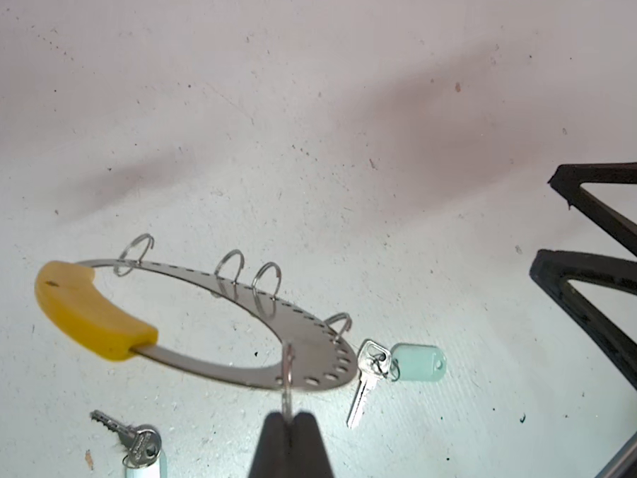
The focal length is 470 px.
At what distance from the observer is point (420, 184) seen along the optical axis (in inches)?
14.60

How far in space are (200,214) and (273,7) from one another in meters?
0.149

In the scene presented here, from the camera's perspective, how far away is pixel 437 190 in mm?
378

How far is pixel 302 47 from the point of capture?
0.331 meters

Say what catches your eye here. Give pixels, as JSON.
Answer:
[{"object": "keyring", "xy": [313, 370]}, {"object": "yellow sleeve", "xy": [92, 319]}]

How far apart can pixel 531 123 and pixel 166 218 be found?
32.9 centimetres

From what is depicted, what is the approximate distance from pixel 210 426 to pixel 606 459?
0.346m

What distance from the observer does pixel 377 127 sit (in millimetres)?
356

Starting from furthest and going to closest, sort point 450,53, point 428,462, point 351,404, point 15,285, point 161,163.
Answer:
point 450,53 > point 428,462 > point 351,404 > point 161,163 > point 15,285

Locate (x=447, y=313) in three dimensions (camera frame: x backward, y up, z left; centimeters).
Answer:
(-37.5, -5.0, -9.5)

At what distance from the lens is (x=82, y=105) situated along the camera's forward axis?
264 mm

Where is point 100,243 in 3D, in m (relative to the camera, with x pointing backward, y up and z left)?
(-0.267, -0.002, 0.126)

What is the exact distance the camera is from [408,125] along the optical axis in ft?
1.211

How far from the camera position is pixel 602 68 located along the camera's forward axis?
480mm

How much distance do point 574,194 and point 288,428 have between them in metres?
0.261

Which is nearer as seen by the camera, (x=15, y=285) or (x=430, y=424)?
(x=15, y=285)

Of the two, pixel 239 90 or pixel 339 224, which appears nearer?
pixel 239 90

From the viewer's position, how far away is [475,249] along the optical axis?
1.283ft
